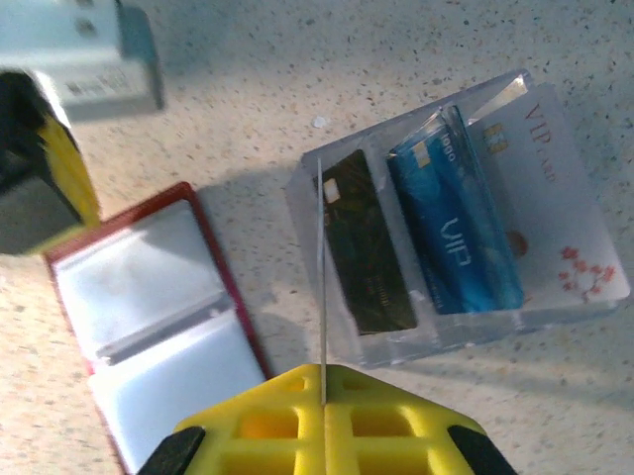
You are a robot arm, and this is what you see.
Input: A gripper sweeps horizontally across the image from the right edge to the left edge. Which does it pass first, the white card at x=550, y=198 or the black card at x=367, y=247?
Output: The white card.
Input: Suppose the white card at x=550, y=198 is moved to where the black card at x=367, y=247 now sits. Which way does it go in the image, right or left?
Output: Left.
